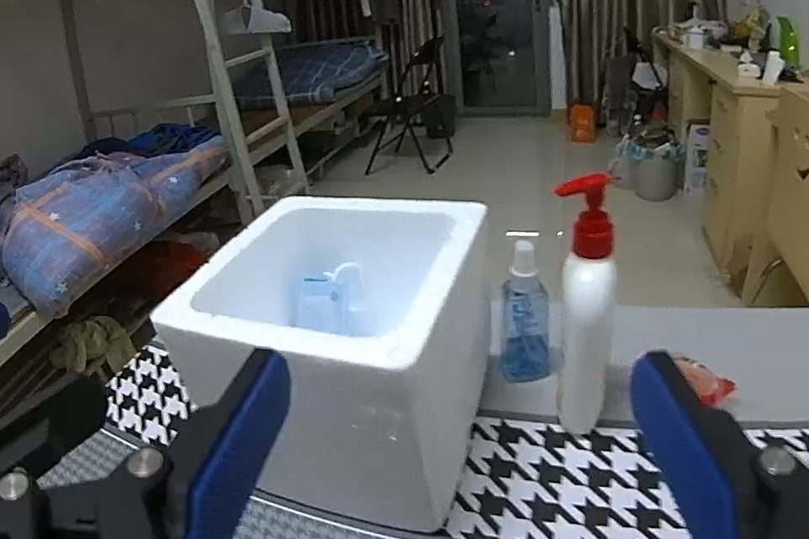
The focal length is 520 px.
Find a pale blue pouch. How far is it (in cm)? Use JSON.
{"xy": [328, 298], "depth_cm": 39.6}
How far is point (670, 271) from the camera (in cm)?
189.8
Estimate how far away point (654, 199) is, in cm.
246.5
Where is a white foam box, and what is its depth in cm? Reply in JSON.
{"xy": [374, 428], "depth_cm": 25.0}
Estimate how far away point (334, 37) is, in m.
3.780
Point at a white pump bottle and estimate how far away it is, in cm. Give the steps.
Pixel: (585, 319)
Edges: (561, 304), (614, 303)
Apparent size = √((614 − 561)² + (304 − 303)²) = 53 px
True size ≈ 3.5 cm
Distance = focal length × true size ÷ apparent size = 520 × 3.5 ÷ 53 = 34.3 cm
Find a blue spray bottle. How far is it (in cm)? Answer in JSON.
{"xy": [526, 319], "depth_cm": 40.4}
